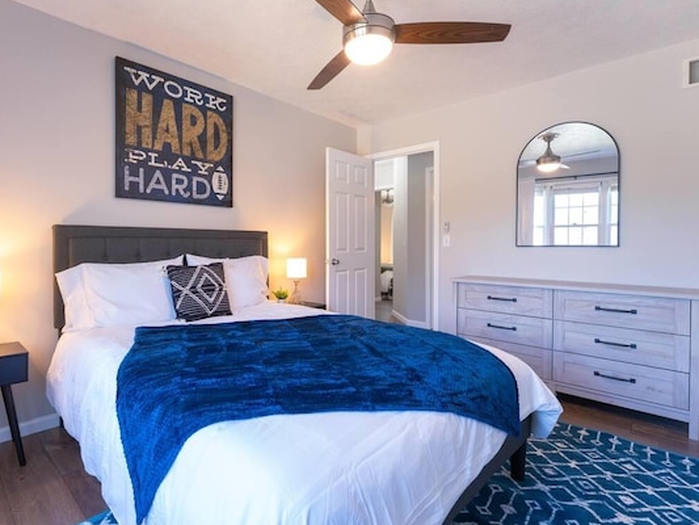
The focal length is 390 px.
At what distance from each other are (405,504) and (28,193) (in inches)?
106

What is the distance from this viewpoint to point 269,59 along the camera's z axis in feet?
9.61

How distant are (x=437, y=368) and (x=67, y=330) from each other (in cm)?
211

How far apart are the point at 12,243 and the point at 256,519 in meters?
2.40

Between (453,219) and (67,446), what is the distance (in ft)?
11.6

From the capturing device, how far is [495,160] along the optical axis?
3.68 metres

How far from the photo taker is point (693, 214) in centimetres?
279

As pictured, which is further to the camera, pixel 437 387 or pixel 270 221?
pixel 270 221

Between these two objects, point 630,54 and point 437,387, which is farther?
point 630,54

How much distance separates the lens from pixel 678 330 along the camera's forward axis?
249 centimetres

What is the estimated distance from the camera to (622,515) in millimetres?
1759

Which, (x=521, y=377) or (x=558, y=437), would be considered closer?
(x=521, y=377)

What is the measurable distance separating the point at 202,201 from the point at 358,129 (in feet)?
7.54

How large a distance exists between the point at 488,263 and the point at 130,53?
342 centimetres

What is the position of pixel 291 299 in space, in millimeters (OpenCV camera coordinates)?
(-578, 366, 3876)

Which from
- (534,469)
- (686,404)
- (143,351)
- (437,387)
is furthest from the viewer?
(686,404)

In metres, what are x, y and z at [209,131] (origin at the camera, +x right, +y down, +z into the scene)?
(-1.16, -1.08, 3.17)

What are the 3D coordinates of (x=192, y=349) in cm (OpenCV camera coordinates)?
(-72, 40, 178)

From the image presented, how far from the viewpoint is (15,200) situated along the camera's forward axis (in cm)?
228

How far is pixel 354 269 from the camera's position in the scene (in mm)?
4262

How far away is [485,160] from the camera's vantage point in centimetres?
374

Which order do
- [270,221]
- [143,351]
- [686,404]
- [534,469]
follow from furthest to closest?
1. [270,221]
2. [686,404]
3. [534,469]
4. [143,351]

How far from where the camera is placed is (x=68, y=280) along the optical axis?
7.67 ft
